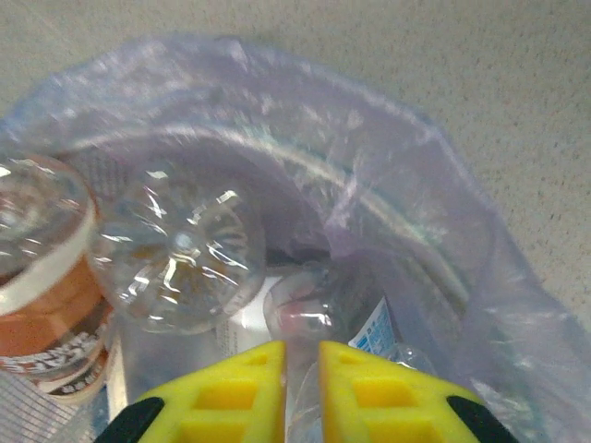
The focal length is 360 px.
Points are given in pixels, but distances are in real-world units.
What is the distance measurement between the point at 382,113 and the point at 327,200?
0.034m

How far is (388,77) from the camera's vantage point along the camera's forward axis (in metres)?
0.424

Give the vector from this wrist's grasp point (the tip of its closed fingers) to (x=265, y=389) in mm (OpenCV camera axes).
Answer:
(-7, -4, -26)

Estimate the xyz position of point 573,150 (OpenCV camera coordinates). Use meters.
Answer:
(0.280, -0.075, 0.362)

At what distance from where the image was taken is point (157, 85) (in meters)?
0.119

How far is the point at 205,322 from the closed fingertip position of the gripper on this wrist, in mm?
55

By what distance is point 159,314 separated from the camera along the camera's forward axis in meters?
0.127

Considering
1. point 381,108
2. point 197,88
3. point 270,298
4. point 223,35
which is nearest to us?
point 381,108

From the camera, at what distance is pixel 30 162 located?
13.7cm

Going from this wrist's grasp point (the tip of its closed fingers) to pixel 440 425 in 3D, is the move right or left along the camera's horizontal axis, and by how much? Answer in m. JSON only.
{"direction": "right", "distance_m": 0.021}

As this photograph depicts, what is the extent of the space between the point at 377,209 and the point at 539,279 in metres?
0.318

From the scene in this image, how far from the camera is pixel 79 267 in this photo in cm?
12.7

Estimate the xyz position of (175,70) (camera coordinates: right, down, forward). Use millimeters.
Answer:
(-39, -50, 116)

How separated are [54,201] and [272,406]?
0.114m

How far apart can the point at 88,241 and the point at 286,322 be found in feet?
0.298

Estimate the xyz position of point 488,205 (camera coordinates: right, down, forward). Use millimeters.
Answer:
(193, -20, 362)

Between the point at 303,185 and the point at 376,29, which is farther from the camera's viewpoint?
the point at 376,29

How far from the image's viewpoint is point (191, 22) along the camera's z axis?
20.04 inches

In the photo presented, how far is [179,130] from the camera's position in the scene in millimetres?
126

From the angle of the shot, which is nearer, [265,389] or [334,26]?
[265,389]

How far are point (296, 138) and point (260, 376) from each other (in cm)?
7.0

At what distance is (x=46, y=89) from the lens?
0.125m

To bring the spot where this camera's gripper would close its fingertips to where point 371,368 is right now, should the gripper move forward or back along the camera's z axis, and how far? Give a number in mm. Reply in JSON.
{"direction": "back", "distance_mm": 19}

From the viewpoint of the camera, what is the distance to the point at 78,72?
0.120 m

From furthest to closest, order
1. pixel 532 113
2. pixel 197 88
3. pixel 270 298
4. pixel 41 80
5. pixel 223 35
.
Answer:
pixel 41 80 > pixel 223 35 > pixel 532 113 > pixel 270 298 > pixel 197 88

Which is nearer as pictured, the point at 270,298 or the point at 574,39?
the point at 270,298

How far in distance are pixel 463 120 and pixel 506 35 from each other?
115 mm
